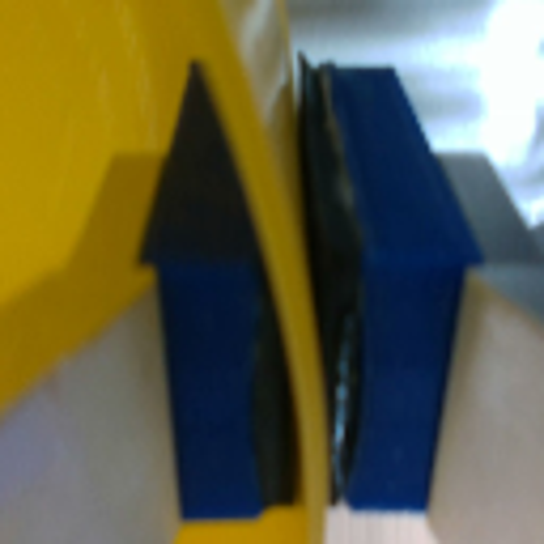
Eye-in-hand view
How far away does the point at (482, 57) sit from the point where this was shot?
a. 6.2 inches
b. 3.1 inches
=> a
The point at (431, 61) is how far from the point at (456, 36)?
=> 0.3 inches.
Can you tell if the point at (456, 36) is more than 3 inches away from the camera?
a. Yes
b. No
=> a
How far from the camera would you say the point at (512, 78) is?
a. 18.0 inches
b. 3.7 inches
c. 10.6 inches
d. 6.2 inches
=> d
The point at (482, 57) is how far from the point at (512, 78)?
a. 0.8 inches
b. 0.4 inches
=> b
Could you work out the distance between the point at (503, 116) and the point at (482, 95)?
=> 0.3 inches.
